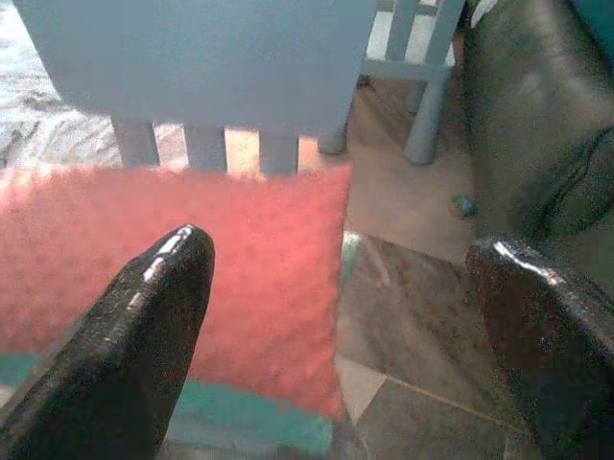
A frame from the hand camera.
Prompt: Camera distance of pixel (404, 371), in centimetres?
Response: About 77 cm.

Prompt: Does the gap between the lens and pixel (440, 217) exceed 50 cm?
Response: Yes.

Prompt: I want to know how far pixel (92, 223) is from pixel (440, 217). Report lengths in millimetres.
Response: About 847 mm.

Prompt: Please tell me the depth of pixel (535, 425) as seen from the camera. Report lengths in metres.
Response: About 0.08 m.

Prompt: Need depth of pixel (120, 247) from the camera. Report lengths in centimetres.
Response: About 33 cm.

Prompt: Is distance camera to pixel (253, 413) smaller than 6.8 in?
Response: No.

